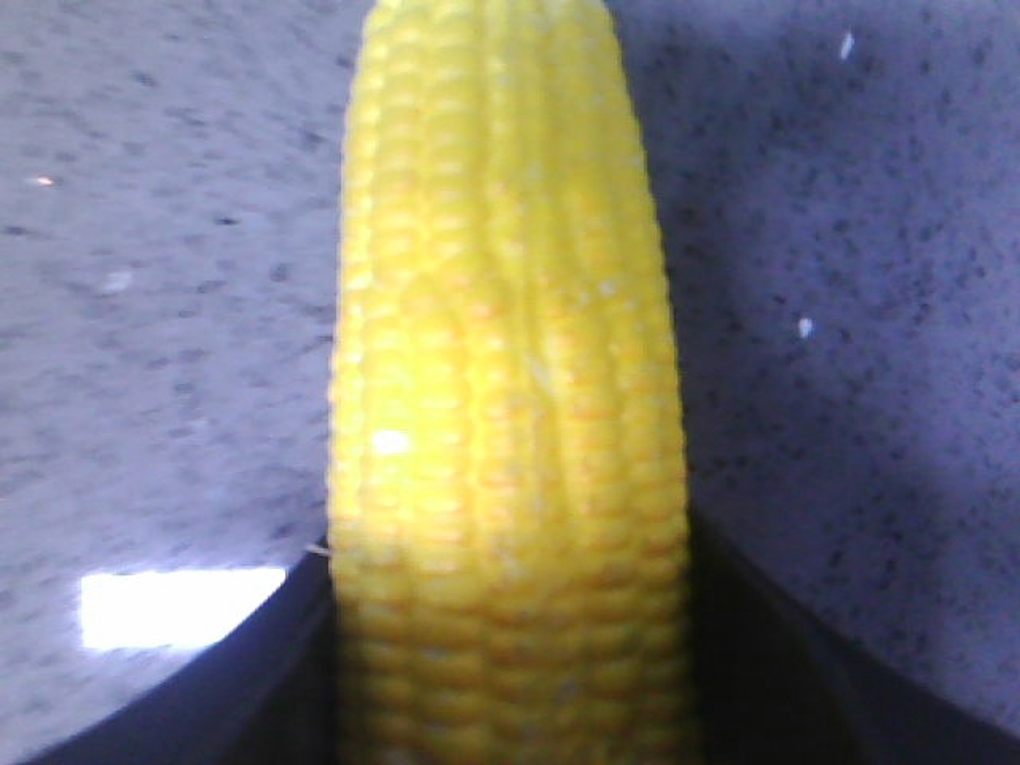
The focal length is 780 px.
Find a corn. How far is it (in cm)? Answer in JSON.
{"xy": [507, 478], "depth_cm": 8.3}
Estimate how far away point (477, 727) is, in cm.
8.0
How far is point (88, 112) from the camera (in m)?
0.150
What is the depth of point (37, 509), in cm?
14.9
